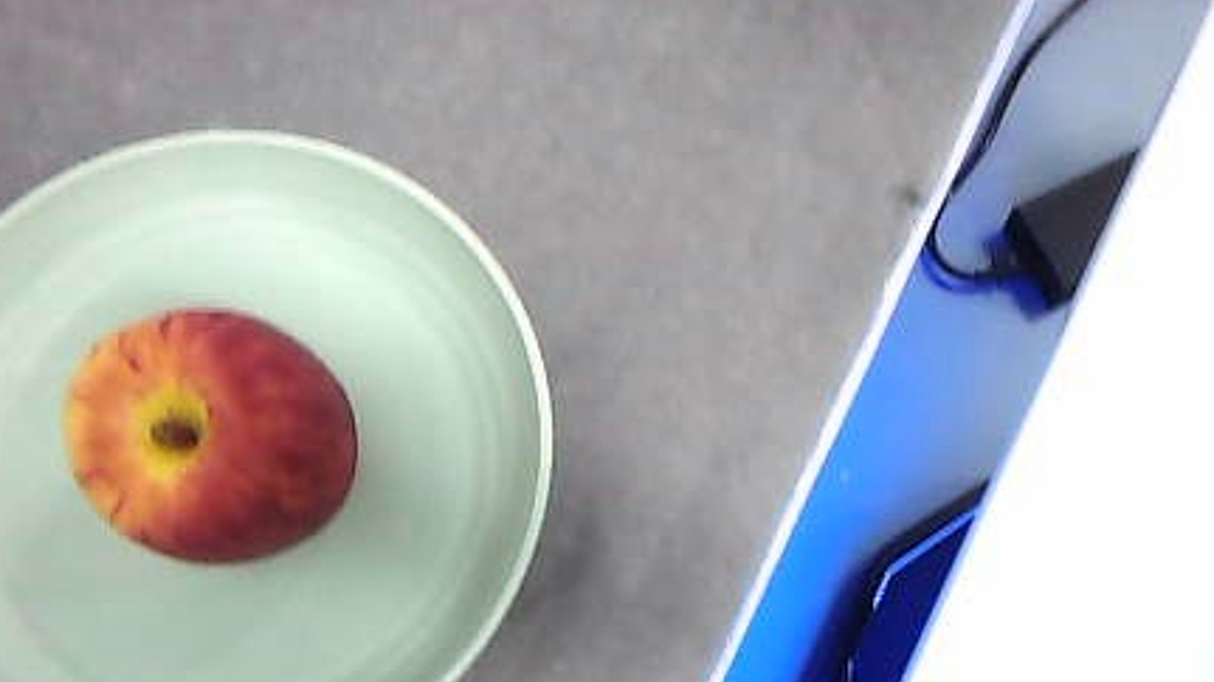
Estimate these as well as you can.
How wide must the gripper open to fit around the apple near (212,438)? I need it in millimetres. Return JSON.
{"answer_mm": 76}
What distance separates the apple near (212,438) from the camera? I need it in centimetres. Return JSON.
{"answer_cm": 32.9}
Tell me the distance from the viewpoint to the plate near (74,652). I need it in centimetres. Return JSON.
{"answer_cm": 37.8}
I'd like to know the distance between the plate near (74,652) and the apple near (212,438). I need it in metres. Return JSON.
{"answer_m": 0.097}
